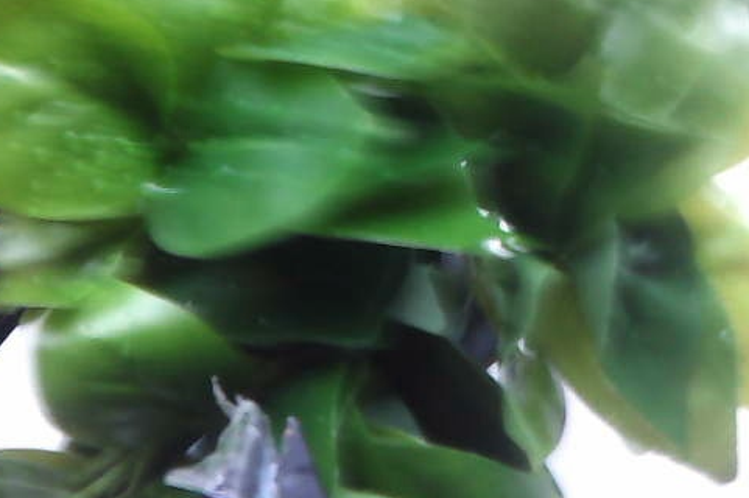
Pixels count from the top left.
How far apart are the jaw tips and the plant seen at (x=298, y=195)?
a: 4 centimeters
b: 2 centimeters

a

